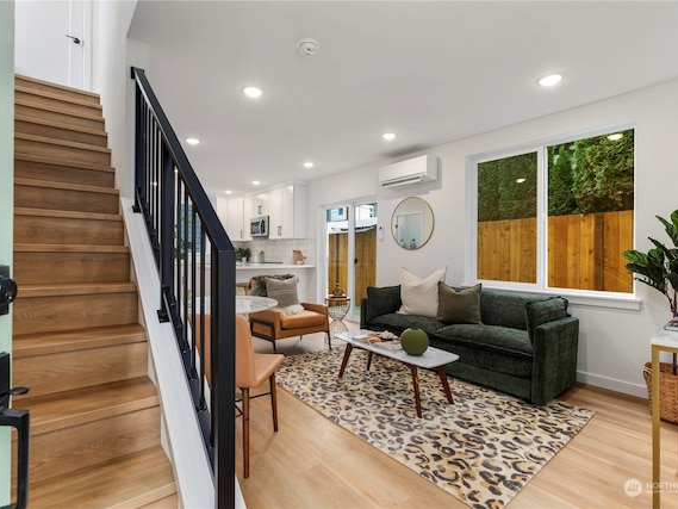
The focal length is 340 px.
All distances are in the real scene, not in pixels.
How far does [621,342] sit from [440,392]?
1611 millimetres

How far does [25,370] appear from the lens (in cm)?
127

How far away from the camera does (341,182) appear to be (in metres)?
5.81

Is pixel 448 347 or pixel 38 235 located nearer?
pixel 38 235

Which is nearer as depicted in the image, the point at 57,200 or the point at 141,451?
the point at 141,451

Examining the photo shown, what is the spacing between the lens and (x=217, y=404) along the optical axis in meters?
0.96

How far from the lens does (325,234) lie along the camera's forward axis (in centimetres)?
636

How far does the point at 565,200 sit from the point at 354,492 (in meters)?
3.28

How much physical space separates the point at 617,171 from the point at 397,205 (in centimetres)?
242

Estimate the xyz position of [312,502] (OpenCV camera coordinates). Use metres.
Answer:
(-0.13, 1.19, 1.65)

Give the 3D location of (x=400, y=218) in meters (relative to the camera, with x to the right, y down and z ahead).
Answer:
(0.87, -0.50, 4.85)

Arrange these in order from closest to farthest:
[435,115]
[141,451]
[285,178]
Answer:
[141,451] < [435,115] < [285,178]

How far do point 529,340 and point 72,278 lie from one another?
3123 millimetres

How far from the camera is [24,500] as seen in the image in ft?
1.72

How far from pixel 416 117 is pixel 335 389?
2.71 m

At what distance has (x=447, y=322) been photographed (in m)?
3.58

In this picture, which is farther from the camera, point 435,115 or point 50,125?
point 435,115

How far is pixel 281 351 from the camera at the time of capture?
415cm

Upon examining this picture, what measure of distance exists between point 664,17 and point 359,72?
5.93ft

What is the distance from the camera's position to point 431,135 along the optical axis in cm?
402

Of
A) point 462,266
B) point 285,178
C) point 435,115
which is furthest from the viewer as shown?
point 285,178

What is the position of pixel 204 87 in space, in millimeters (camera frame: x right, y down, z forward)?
(-1125, -1394, 2853)

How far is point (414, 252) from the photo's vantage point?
4.68 metres
